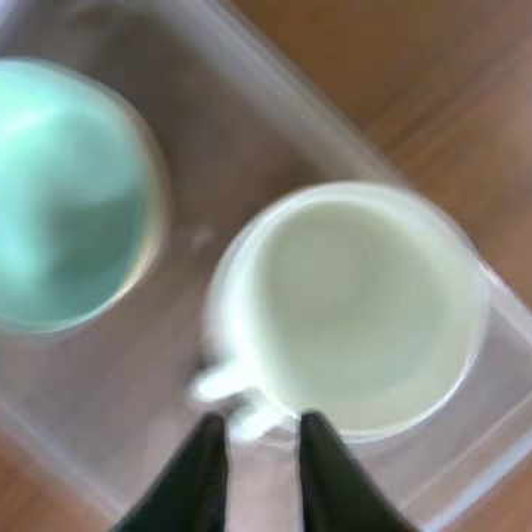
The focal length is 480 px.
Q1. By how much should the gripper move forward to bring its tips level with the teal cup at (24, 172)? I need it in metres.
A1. 0.186 m

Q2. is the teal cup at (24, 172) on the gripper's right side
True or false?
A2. false

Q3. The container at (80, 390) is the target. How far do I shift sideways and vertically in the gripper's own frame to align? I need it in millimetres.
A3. 123 mm left and 139 mm down

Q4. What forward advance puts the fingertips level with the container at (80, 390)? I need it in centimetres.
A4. 17.6 cm

